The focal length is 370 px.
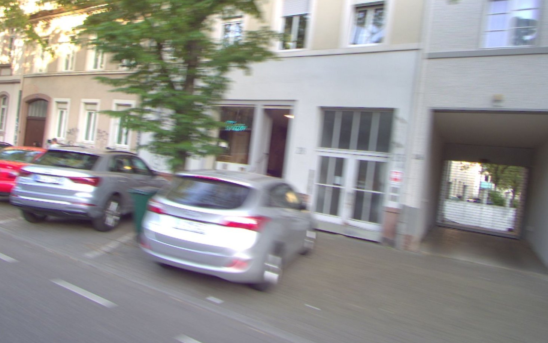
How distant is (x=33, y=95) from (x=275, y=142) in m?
12.4

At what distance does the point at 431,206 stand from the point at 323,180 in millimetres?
4384

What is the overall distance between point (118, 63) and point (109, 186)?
7.32 feet

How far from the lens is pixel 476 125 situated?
1114 cm

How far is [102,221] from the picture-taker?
271 inches

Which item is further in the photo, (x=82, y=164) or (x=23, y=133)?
(x=23, y=133)

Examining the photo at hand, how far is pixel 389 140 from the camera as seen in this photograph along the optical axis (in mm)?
10041

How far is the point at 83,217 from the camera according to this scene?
6.52 metres

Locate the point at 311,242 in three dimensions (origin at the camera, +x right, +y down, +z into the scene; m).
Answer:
(0.76, 1.41, 7.65)

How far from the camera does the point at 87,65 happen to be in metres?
16.1

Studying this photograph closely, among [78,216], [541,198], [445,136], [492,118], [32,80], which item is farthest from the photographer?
[32,80]

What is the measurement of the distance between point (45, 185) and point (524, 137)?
13.4 m

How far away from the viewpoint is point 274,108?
37.9 feet

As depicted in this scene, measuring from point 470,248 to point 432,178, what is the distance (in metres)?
2.72

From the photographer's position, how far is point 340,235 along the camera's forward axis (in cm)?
1049

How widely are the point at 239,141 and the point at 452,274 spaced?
33.8 feet

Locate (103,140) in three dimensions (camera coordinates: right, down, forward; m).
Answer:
(-7.23, -1.25, 15.25)

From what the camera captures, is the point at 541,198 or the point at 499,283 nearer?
the point at 499,283

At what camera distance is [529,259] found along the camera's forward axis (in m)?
10.2

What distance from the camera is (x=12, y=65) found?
62.1 feet

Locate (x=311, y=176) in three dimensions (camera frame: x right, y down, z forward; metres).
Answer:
(1.10, 0.14, 10.91)

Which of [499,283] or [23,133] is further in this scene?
[23,133]

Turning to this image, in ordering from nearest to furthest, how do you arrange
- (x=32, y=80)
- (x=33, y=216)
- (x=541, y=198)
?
(x=33, y=216) → (x=541, y=198) → (x=32, y=80)
